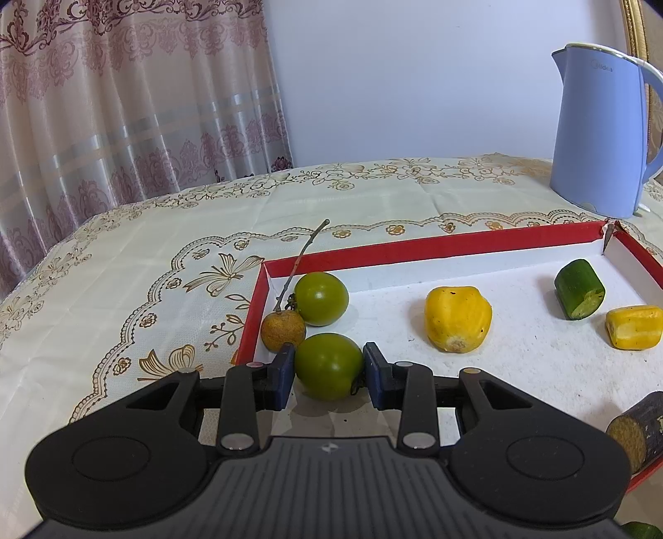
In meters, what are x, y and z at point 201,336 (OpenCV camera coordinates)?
(-0.093, 0.044, 0.210)

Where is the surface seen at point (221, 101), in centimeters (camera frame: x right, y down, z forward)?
(-38.0, -61.8, 92.8)

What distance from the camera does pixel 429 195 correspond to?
36.1 centimetres

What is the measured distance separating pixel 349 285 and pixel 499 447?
0.173 meters

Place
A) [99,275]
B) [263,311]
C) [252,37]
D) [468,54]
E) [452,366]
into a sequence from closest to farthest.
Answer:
[452,366] < [263,311] < [99,275] < [468,54] < [252,37]

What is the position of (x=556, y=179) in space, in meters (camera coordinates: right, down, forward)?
(0.327, -0.139, 0.343)

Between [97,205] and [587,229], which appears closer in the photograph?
[587,229]

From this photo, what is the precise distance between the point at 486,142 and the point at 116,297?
3.665 ft

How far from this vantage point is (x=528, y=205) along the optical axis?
315 mm

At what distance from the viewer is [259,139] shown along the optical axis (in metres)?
1.123

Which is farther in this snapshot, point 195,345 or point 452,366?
point 195,345

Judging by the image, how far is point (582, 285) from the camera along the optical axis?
15.6 cm

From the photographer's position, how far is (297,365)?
0.133m

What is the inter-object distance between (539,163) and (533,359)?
48.2cm

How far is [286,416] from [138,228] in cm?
40.4

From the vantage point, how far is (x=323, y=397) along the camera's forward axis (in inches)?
5.19

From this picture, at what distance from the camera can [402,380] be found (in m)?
0.097

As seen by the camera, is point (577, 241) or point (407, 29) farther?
point (407, 29)

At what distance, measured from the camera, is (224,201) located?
1.436 ft

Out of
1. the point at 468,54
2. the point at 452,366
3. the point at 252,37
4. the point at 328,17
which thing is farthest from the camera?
the point at 252,37

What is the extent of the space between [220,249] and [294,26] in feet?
3.496

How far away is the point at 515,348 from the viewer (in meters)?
0.161

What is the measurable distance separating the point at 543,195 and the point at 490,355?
0.310 meters
